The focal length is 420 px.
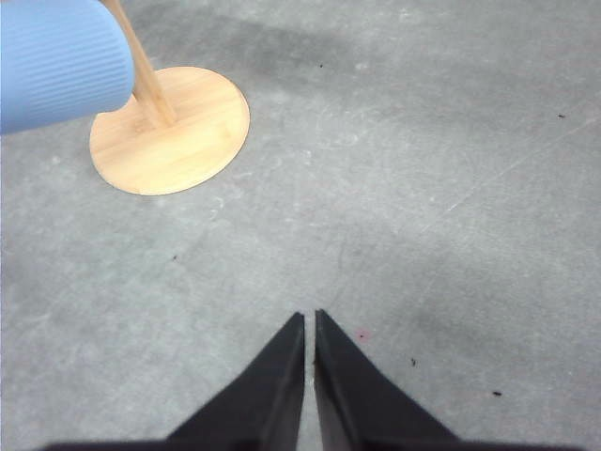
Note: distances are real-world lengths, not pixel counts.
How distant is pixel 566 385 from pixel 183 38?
18.94 inches

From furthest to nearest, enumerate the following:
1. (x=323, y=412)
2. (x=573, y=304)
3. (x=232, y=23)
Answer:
(x=232, y=23), (x=573, y=304), (x=323, y=412)

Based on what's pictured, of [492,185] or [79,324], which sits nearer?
[79,324]

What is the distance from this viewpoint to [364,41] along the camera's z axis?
444 millimetres

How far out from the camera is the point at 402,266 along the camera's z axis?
31.5 cm

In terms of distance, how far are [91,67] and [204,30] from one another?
0.258 metres

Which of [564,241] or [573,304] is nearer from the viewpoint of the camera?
[573,304]

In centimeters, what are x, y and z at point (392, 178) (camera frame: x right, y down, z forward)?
(6.9, -3.8, 35.4)

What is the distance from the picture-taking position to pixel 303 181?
36.3 centimetres

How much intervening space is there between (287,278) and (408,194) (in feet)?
0.389

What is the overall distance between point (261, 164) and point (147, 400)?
0.205m

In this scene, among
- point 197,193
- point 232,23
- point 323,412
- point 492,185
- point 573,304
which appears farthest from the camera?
point 232,23

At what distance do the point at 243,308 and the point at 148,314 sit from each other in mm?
72

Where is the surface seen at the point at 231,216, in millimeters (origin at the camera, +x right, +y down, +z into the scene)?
(-64, -7, 353)

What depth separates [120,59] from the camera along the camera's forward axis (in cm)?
26.7

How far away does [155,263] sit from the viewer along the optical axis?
1.109 feet

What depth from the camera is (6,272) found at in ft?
1.143

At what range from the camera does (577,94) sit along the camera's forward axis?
0.379 m

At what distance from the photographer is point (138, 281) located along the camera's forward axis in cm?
33.2

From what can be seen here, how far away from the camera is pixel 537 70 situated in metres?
0.398

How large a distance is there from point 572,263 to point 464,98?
17.4cm

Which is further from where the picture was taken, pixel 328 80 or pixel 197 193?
pixel 328 80

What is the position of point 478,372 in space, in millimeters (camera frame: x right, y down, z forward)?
(109, 95, 273)
